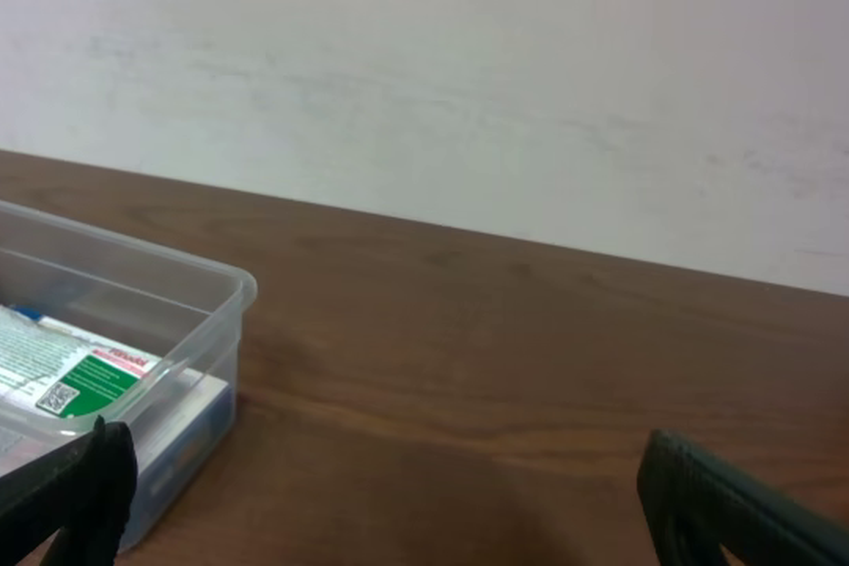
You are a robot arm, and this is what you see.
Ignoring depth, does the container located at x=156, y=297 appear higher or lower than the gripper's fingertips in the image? The container located at x=156, y=297 is higher in the image.
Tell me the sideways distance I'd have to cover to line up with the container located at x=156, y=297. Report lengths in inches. 5.6 inches left to line up with the container located at x=156, y=297.
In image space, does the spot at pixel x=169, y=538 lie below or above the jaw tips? In the photo, the spot at pixel x=169, y=538 is below the jaw tips.
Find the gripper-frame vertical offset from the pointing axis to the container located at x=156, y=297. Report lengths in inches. For the arm to point straight at the container located at x=156, y=297, its up/down shift in the gripper's own frame is 2.7 inches down.
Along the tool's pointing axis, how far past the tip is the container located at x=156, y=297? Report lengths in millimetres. Close to 208 millimetres.
